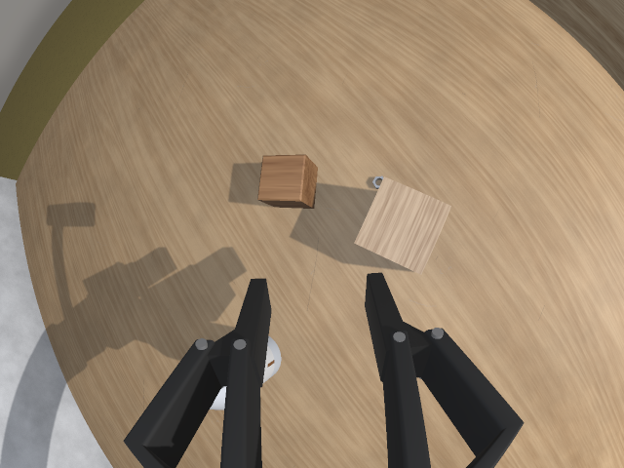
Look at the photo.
Query: Guess how far the spot at pixel (x=307, y=148) is from the lens. In cm, please.
Result: 27.3
Query: From the cube at (x=403, y=225), how far is the block at (x=288, y=181) in cm?
Result: 9.3
Query: Checking: how far is the cube at (x=403, y=225) from my camera right now in cm?
Result: 19.6
Query: Now find how far the spot at pixel (x=307, y=148) is from the spot at pixel (x=326, y=23). In cm, please.
Result: 14.9
Query: Estimate depth: the block at (x=288, y=181). In cm, please.
Result: 23.5
